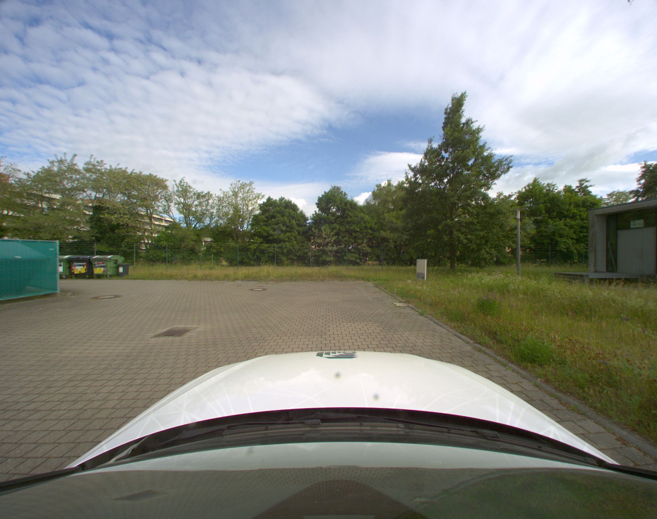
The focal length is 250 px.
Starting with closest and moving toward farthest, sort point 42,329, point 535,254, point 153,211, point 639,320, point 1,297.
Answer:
point 639,320 → point 42,329 → point 1,297 → point 153,211 → point 535,254

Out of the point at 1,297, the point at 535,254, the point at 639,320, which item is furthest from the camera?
the point at 535,254

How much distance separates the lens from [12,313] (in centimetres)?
672

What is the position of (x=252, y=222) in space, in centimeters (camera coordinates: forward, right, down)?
(3520, -1150, -505)

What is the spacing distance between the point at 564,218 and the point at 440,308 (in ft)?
131

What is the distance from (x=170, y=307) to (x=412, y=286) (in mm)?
8454

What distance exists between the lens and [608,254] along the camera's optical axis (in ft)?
51.7

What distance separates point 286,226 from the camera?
33.1m

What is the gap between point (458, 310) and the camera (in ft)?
18.4

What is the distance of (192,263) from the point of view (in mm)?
32095

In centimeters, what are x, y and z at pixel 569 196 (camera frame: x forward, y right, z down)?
(3459, 3330, -850)

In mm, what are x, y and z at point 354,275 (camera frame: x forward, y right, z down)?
(15602, 1333, 1072)

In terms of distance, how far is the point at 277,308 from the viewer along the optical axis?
773 centimetres

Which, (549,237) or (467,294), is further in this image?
(549,237)

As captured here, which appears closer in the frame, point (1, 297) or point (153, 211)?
point (1, 297)

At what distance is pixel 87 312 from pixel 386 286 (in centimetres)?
1023

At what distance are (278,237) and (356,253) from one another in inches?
450

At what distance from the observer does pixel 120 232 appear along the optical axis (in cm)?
2960

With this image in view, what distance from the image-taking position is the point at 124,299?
8.86 metres

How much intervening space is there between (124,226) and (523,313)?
4454 centimetres

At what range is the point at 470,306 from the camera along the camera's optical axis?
234 inches

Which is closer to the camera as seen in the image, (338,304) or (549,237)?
(338,304)

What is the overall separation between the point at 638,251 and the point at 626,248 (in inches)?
23.3
